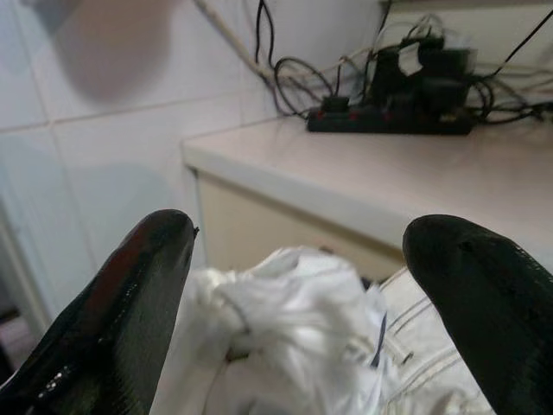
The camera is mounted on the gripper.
In this picture, how far from the camera is the surface at (380, 192)?
[a] 781 mm
[b] 75 mm
[c] 163 mm
[d] 357 mm
-> d
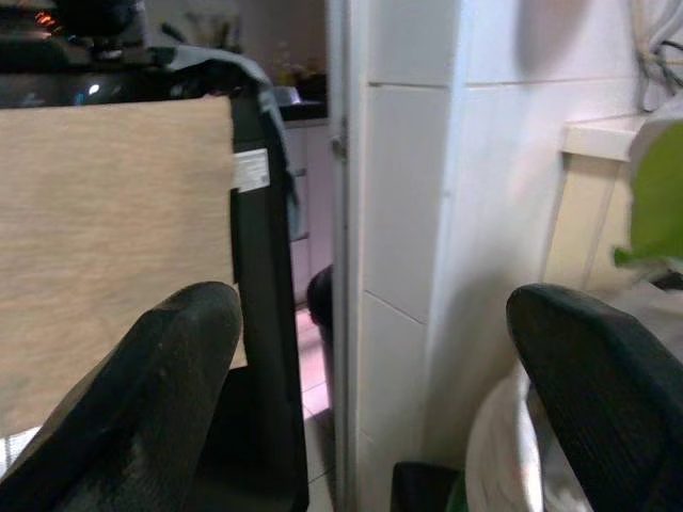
In this picture, how far from the camera is the surface at (19, 164)?
[a] 365 mm
[b] 220 mm
[c] 133 mm
[d] 604 mm
-> a
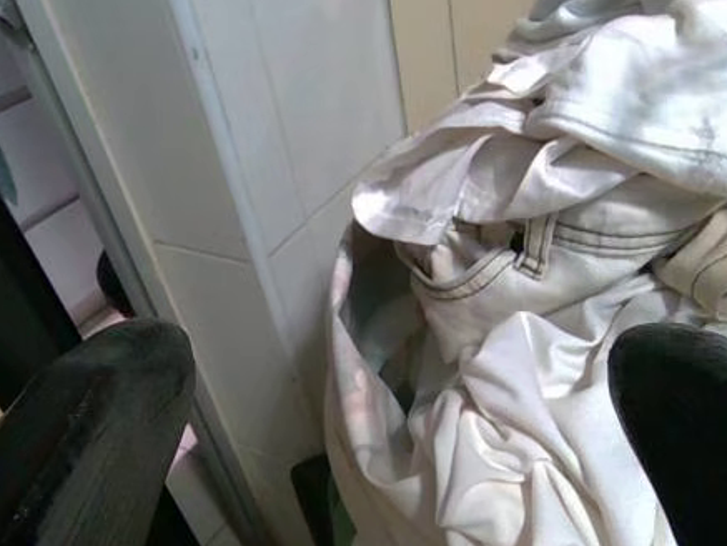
In this picture, how far from the camera is the surface at (123, 64)?
[a] 481 mm
[b] 1946 mm
[c] 968 mm
-> a
